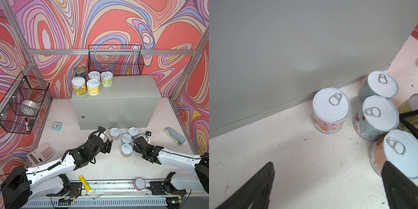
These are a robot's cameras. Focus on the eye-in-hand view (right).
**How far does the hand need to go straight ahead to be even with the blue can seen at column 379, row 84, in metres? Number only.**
0.198

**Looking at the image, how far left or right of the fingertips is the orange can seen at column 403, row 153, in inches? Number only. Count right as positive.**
+5.1

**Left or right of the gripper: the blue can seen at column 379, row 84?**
right

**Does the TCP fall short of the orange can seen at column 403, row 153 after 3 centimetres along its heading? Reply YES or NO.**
YES

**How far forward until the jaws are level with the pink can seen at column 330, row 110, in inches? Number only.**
5.2

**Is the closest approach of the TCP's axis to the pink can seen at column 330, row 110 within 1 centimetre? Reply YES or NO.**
NO

